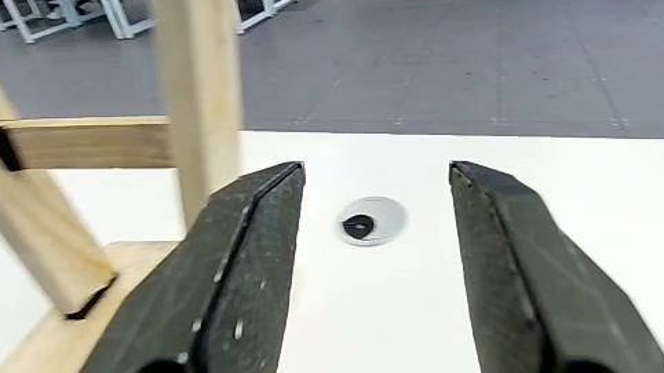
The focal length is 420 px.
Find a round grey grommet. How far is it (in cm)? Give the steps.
Pixel: (368, 222)
Opposite edges: (338, 221), (405, 221)
Apparent span = 405 - 338 = 67 px
Real span ~ 4.9 cm
Depth = focal length * real span / apparent span = 420 * 4.9 / 67 = 30.7 cm
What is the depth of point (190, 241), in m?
0.064
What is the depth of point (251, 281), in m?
0.065
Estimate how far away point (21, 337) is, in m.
0.258
